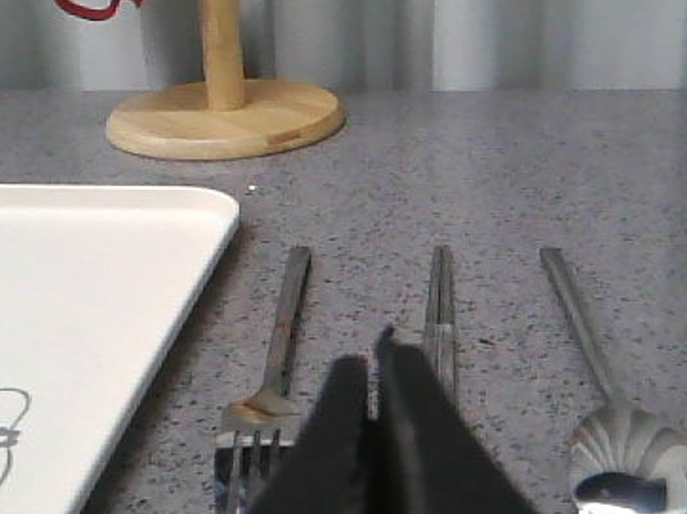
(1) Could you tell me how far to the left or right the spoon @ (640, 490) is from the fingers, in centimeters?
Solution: right: 7.1
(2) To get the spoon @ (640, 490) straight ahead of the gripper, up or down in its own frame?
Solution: down
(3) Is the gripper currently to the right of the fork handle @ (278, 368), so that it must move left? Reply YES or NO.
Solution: YES
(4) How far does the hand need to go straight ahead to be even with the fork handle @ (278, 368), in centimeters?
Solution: 18.0
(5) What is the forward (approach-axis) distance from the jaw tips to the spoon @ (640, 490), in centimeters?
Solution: 10.9
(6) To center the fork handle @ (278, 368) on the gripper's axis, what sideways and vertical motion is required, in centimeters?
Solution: left: 3.3 / down: 10.8
